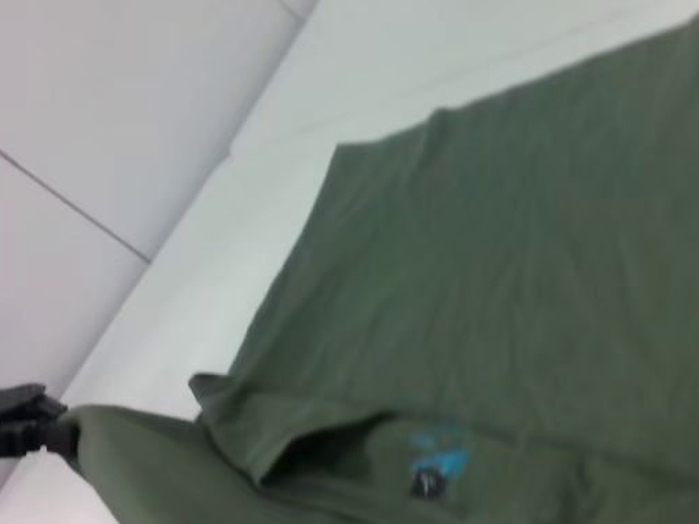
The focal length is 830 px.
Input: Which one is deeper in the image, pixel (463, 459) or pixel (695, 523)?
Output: pixel (463, 459)
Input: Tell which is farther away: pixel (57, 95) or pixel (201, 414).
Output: pixel (57, 95)
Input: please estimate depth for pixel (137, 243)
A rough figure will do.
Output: 1021 millimetres
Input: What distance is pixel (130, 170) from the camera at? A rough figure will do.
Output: 1016 millimetres
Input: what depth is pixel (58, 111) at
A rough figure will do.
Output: 969 millimetres
